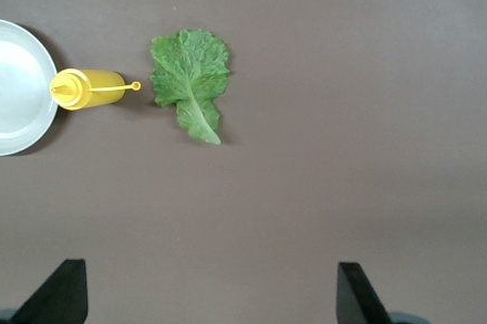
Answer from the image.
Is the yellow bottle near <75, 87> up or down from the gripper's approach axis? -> The gripper should go up.
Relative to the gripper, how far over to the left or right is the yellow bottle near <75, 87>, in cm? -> 17.4 cm left, approximately.
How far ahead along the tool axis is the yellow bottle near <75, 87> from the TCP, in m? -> Close to 0.325 m.
